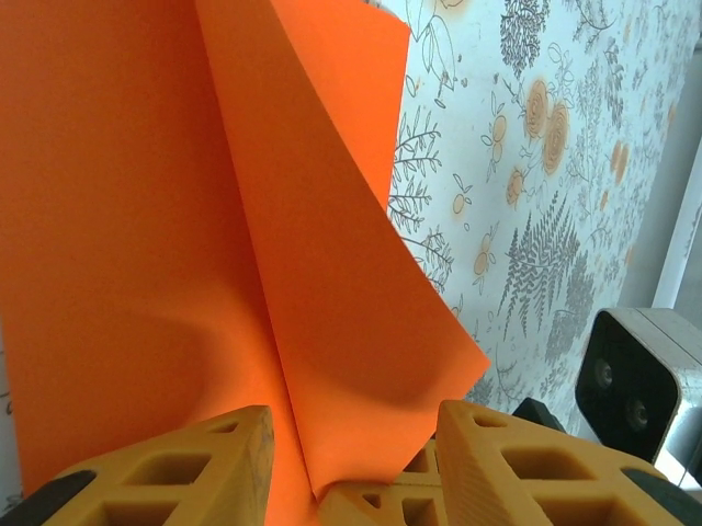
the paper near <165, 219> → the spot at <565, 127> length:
25 centimeters
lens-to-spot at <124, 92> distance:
7 centimeters
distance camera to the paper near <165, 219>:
8 centimeters
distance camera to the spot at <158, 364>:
9 centimeters
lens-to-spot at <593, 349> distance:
14 centimeters
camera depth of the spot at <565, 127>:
25 centimeters
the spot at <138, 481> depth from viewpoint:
7 centimeters
